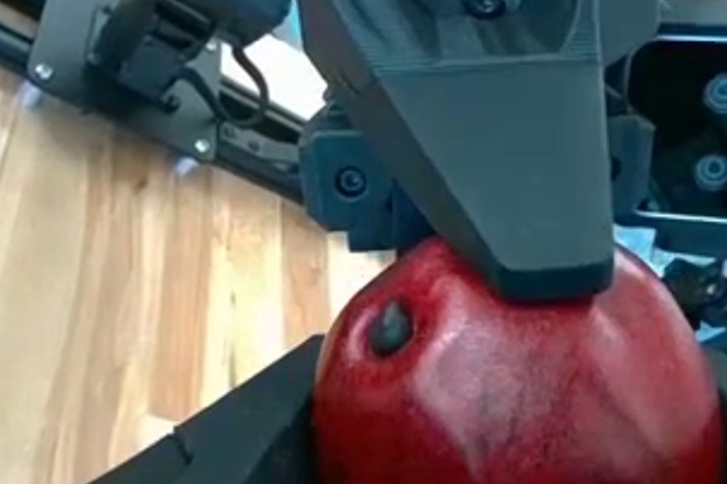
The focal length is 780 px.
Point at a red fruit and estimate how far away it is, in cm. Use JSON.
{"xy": [518, 446], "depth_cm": 7.6}
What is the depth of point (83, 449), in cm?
38.9
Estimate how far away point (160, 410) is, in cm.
43.1
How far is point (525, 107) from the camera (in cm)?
9.7
